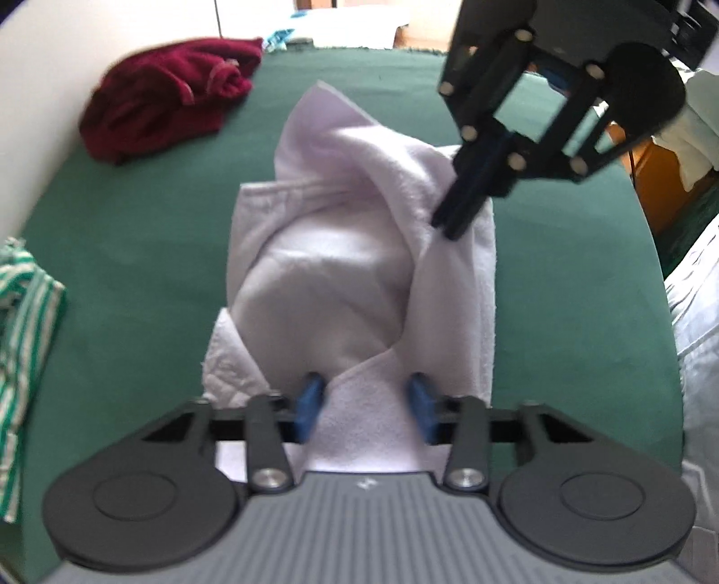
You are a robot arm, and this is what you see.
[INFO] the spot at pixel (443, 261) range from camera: 137 millimetres
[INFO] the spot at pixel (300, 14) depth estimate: 870 millimetres
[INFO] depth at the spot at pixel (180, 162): 289 millimetres
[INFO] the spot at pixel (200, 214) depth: 252 millimetres
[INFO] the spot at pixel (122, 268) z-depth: 231 millimetres
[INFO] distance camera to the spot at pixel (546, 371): 183 millimetres
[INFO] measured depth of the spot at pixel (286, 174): 182 millimetres
